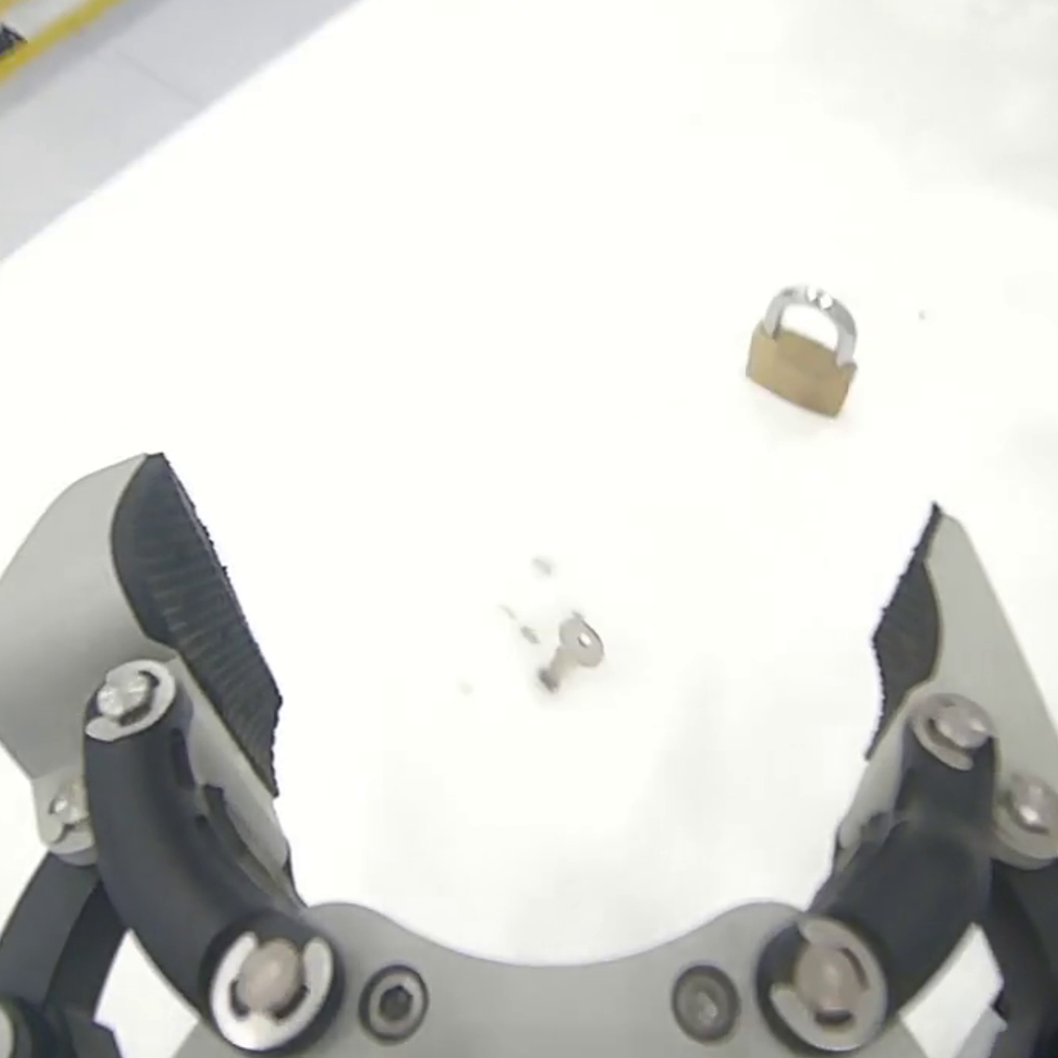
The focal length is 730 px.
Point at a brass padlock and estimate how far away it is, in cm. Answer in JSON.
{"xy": [801, 355], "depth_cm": 30.1}
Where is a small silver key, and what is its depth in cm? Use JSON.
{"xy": [574, 646], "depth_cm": 28.4}
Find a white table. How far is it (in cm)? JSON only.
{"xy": [1028, 55], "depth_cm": 40.8}
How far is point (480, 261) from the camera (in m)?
0.384
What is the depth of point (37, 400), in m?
0.376
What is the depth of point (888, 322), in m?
0.338
